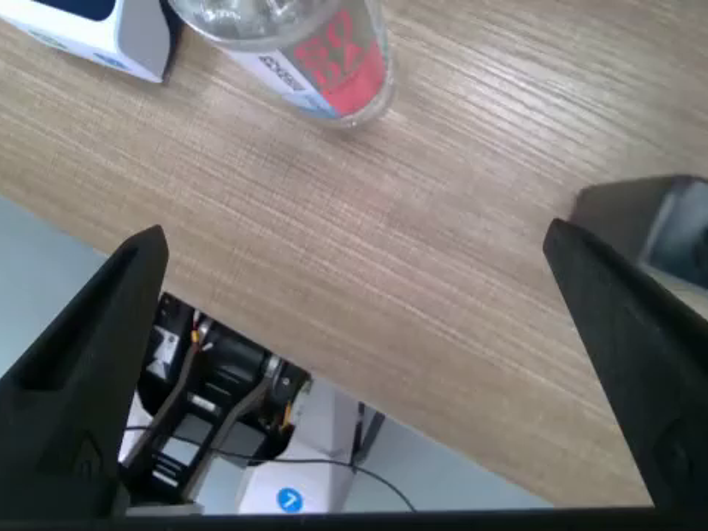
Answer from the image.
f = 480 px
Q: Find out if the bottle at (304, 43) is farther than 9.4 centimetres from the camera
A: Yes
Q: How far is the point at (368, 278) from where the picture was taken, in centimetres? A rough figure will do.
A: 29 centimetres
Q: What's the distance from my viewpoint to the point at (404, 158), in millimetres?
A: 281 millimetres
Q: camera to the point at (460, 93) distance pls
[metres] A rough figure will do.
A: 0.27 metres
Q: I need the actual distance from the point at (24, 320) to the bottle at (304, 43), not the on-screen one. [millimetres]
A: 1320 millimetres
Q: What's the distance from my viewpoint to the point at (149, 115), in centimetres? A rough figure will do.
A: 30 centimetres
